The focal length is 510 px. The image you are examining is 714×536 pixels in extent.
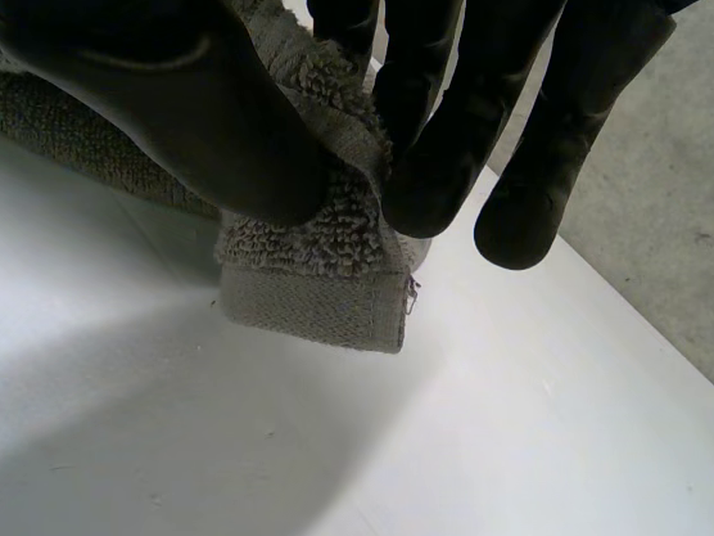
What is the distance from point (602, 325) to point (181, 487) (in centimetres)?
43.9

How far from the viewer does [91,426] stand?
13.8 centimetres

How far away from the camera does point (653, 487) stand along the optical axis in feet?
0.992

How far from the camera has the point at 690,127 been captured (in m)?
0.549

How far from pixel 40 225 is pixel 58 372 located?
5.9cm

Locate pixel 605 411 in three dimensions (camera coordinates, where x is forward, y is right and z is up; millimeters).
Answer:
(338, 166, -96)

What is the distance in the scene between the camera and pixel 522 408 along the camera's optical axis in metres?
0.274

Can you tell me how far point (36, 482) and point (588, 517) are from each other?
0.236m

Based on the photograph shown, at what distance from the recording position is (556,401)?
0.302 m

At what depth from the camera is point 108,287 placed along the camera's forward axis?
0.561 feet

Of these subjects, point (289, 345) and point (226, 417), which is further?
point (289, 345)

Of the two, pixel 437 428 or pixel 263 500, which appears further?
pixel 437 428

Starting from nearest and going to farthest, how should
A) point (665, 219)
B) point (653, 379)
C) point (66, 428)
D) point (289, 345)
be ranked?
point (66, 428) < point (289, 345) < point (653, 379) < point (665, 219)

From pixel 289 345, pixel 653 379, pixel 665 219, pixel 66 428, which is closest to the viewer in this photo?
pixel 66 428

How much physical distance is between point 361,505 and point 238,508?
0.046 metres

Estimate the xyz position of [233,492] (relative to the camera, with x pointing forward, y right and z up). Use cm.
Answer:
(14.9, -3.7, -6.7)

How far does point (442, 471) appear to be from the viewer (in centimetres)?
20.7

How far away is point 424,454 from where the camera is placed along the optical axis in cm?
20.8

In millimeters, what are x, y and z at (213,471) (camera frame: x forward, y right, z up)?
(150, -43, -61)

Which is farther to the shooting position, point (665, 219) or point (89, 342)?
point (665, 219)

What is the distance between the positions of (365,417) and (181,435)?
76 mm

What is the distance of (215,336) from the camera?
7.23 inches

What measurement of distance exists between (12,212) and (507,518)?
0.728ft
